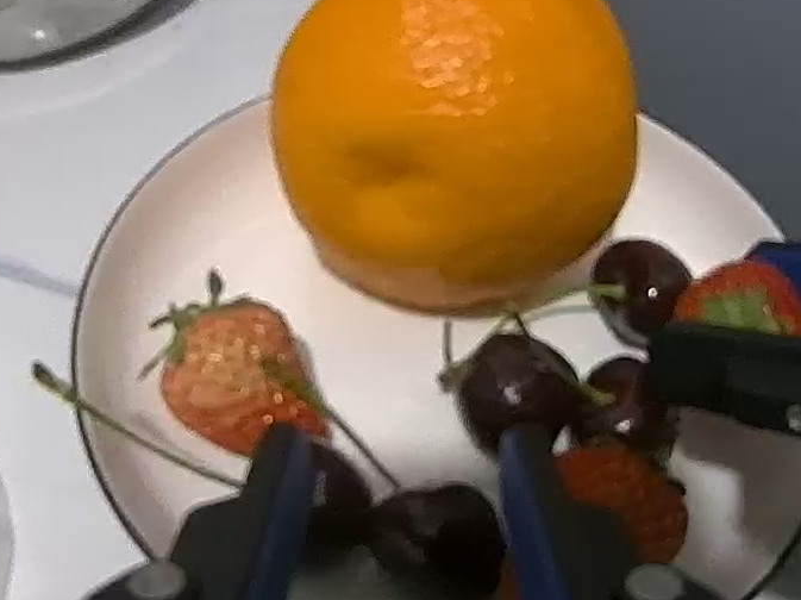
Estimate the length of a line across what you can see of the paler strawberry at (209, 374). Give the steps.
Real span ≈ 3.3 cm
Edges: (160, 392), (301, 342)
Span in the image = √((301 - 160)² + (392 - 342)²) = 150 px
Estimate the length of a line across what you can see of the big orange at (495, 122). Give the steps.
Real span ≈ 8.5 cm
Edges: (269, 122), (638, 122)
Span in the image = 638 - 269 = 369 px
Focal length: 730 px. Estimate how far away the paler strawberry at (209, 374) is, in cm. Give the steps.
Depth = focal length × real span / span in the image = 730 × 3.3 / 150 = 16.1 cm
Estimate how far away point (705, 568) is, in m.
0.138
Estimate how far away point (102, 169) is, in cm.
24.6
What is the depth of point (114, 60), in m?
0.295
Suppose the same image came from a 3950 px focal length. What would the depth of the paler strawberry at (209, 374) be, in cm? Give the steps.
Depth = focal length × real span / span in the image = 3950 × 3.3 / 150 = 86.9 cm
